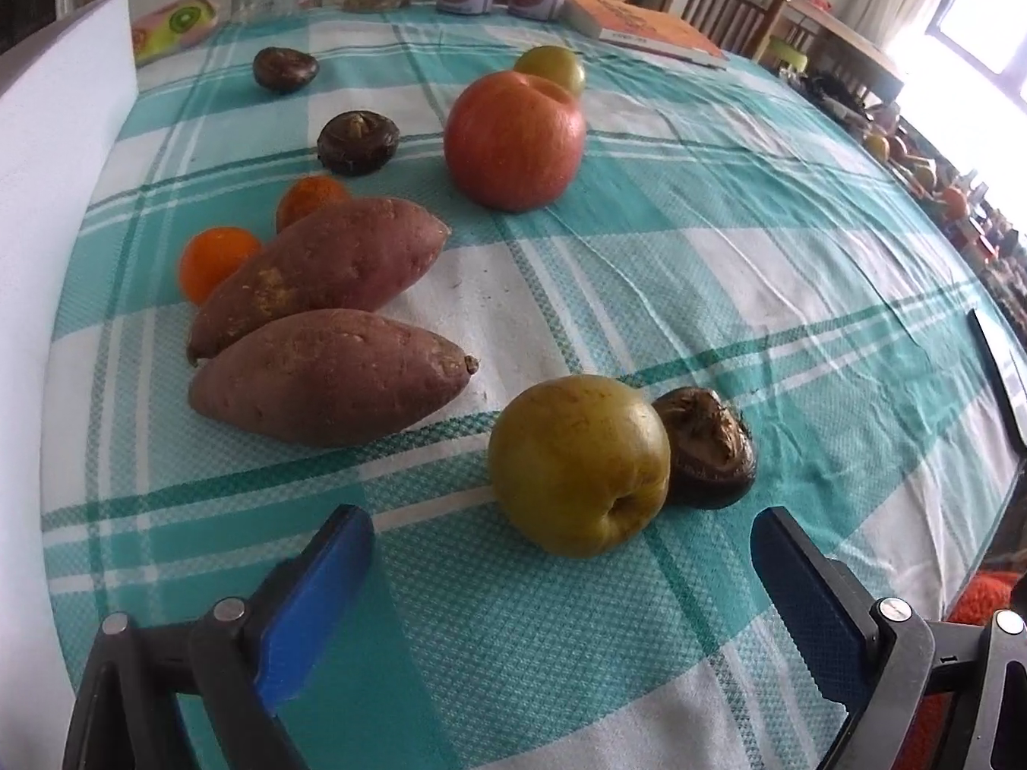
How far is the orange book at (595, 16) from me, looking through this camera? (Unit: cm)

41.8 cm

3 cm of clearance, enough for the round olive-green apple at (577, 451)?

No

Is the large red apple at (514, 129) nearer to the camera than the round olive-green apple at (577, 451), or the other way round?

The round olive-green apple

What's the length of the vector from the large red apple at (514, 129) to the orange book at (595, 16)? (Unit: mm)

401 mm

